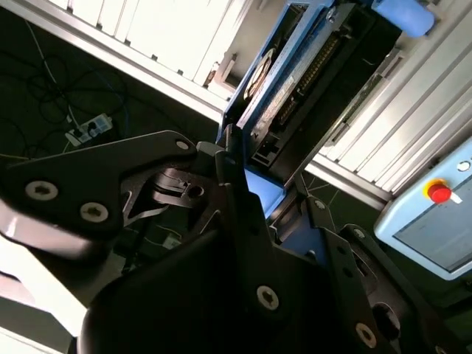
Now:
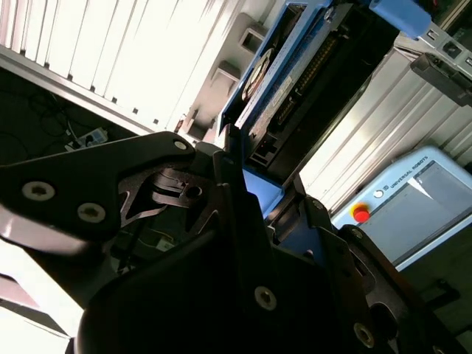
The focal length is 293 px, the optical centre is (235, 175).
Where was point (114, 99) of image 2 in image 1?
[127, 42]
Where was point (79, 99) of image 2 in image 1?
[82, 42]
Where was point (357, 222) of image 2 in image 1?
[432, 203]
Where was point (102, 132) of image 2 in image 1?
[106, 118]
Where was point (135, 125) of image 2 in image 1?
[153, 77]
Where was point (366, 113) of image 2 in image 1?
[454, 59]
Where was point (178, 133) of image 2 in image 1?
[209, 88]
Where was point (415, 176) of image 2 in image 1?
out of view
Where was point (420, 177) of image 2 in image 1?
out of view
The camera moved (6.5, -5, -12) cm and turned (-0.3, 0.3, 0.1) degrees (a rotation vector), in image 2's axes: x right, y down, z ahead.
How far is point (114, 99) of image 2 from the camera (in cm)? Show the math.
Match in image 1: (127, 42)
Lens distortion: small
With the camera's turn undone = (127, 42) rotated by (0.3, -0.3, -0.1) degrees = (125, 40)
Disparity in y = 40 - 99 = -59 px
Pixels from centre = 40 - 175 = -135 px
Depth = (focal length * move down - pixels from centre * move ahead) / disparity = (293 * (-5) - (-135) * (-12)) / (-59) = (-1465 - 1620) / (-59) = -3085 / (-59) = 52.3 cm
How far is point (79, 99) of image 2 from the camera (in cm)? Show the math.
Match in image 1: (82, 42)
Lens distortion: small
With the camera's turn undone = (82, 42) rotated by (0.3, -0.3, -0.1) degrees = (79, 40)
Disparity in y = 40 - 99 = -59 px
Pixels from centre = 40 - 175 = -135 px
Depth = (focal length * move down - pixels from centre * move ahead) / disparity = (293 * (-5) - (-135) * (-12)) / (-59) = (-1465 - 1620) / (-59) = -3085 / (-59) = 52.3 cm
